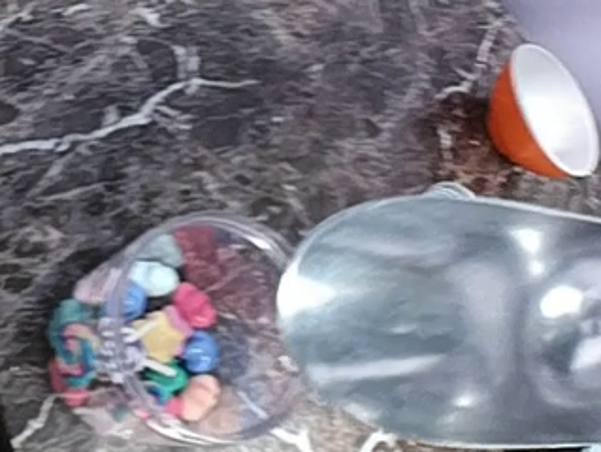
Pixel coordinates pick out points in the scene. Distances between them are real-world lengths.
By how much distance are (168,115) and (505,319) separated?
0.836 feet

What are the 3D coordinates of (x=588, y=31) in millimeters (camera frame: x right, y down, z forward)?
(328, -209, 655)

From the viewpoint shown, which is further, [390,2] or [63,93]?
[390,2]

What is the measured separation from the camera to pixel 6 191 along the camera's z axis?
0.284 meters

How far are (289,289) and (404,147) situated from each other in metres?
0.334

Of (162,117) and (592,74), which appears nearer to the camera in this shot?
(162,117)

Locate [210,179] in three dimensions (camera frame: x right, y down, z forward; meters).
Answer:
(-0.050, -0.025, 0.354)

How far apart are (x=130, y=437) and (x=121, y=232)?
0.333 feet

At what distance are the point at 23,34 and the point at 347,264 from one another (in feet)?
0.840

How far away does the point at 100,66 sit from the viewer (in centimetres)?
33.2

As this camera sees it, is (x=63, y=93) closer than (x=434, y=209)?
No

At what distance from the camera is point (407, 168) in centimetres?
45.4

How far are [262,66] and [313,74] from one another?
0.041 m

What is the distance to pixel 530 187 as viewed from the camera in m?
0.543

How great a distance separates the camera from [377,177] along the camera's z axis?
1.417 ft

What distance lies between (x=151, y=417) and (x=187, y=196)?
156 mm

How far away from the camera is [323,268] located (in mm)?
139

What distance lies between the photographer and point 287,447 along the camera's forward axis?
13.18 inches

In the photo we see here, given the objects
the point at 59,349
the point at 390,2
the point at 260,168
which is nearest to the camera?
the point at 59,349

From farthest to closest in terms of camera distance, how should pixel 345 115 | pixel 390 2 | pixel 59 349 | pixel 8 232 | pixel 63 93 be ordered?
pixel 390 2 > pixel 345 115 > pixel 63 93 > pixel 8 232 > pixel 59 349

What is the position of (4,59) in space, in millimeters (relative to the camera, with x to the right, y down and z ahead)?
(-151, -85, 300)

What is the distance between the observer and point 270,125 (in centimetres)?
39.1

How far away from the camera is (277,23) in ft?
1.384
